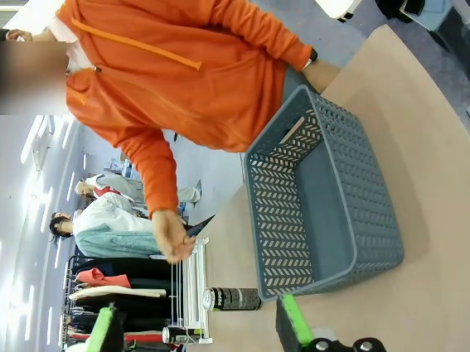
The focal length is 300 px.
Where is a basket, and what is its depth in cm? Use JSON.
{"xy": [327, 233], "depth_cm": 52.1}
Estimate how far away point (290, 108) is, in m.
0.493
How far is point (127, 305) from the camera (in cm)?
182.1
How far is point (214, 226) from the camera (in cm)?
113.3
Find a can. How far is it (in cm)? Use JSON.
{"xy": [218, 298], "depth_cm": 70.2}
